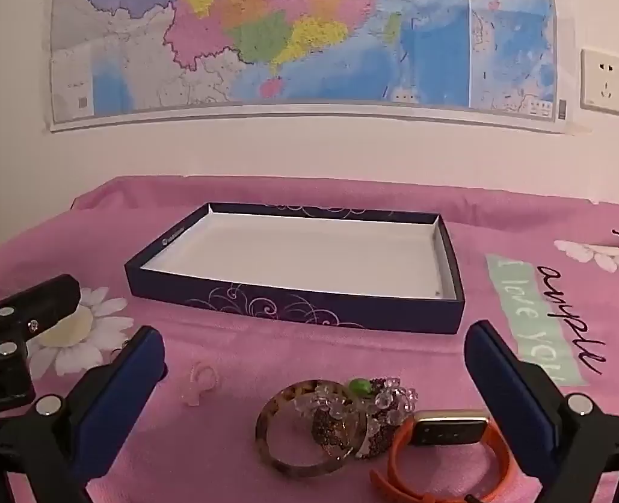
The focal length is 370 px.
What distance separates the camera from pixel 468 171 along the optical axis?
0.478 m

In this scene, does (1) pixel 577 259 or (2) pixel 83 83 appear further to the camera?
(2) pixel 83 83

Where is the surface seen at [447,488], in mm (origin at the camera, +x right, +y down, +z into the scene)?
(70, 123, 152)

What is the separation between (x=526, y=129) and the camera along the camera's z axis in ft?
1.417

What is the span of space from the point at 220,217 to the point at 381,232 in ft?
0.685

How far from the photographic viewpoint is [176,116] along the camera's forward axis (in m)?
0.538

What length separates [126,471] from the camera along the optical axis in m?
0.160

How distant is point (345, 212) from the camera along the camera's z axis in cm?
44.1

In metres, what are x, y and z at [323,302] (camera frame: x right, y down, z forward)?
(0.010, 0.039, 0.279)

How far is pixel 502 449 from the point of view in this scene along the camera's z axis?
16.3 centimetres

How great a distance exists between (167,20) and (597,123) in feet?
2.243

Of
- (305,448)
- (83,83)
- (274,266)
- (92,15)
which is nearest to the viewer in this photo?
(305,448)

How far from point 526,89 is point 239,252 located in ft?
1.436

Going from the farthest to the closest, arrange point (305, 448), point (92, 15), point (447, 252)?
1. point (92, 15)
2. point (447, 252)
3. point (305, 448)

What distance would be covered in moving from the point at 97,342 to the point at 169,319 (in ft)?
0.220

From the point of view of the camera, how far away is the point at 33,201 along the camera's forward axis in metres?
0.698

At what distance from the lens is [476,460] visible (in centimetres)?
16.5

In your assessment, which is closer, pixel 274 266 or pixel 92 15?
pixel 274 266

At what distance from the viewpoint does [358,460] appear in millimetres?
176

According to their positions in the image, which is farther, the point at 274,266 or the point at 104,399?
the point at 274,266

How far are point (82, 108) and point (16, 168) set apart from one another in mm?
310

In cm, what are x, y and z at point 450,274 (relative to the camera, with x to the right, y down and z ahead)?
(12.9, 2.2, 32.1)

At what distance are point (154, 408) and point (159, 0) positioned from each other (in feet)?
1.908
